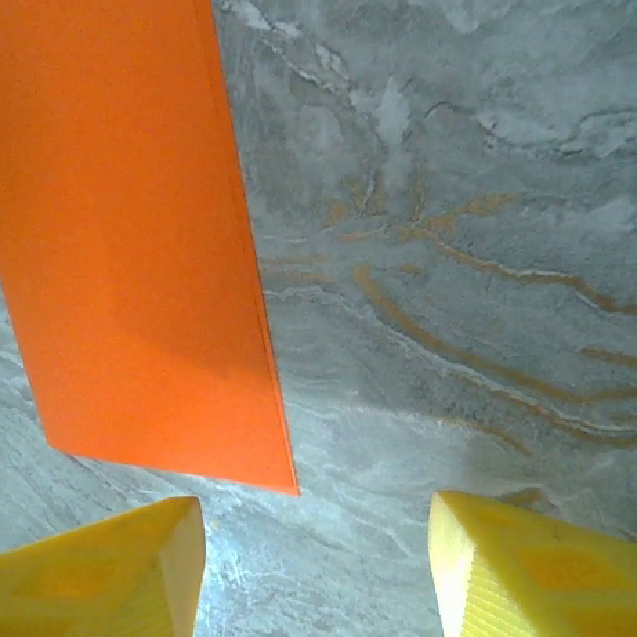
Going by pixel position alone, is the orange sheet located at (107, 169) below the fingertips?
No.
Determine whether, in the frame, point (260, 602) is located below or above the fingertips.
Below.
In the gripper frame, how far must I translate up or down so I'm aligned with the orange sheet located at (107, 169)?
50 millimetres up.
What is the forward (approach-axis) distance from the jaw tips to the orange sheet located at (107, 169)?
Approx. 57 millimetres.
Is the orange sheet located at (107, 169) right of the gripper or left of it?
Left.
